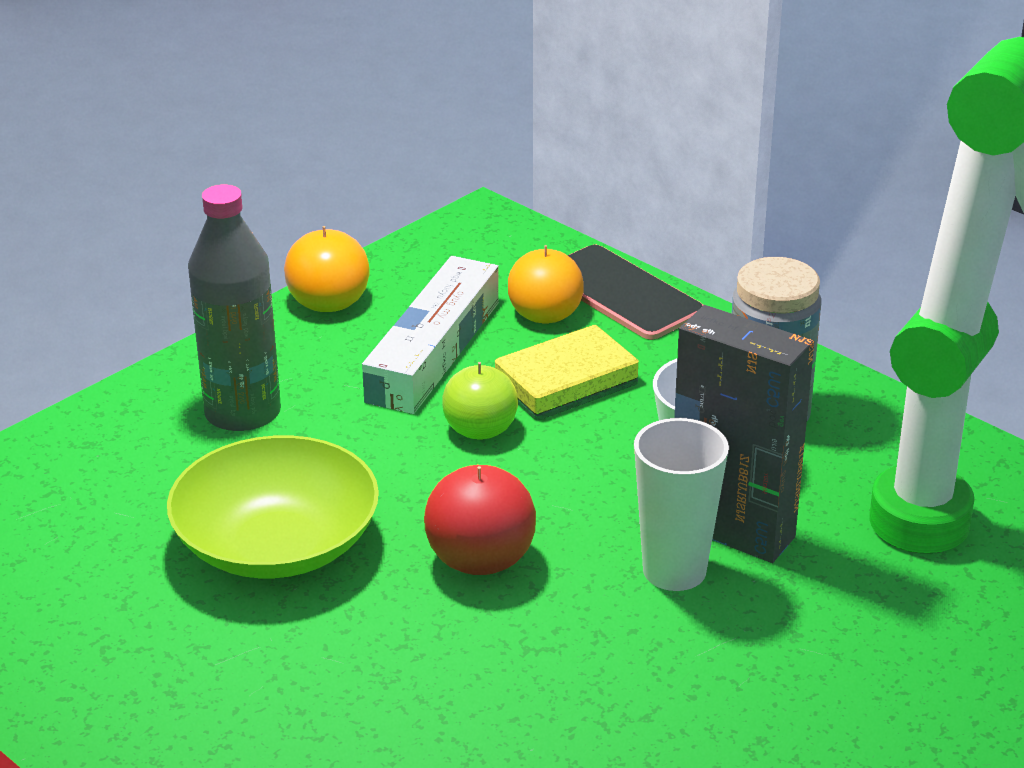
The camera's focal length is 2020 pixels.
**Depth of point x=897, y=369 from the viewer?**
roughly 1.44 m

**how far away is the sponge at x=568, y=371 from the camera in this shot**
roughly 1.67 m

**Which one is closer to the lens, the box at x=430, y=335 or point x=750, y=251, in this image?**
the box at x=430, y=335

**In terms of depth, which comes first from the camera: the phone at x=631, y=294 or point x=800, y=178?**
the phone at x=631, y=294

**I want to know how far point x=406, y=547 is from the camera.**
roughly 1.52 m

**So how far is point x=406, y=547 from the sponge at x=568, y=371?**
roughly 0.24 m

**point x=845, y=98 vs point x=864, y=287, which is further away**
point x=845, y=98

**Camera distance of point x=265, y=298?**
roughly 1.60 m

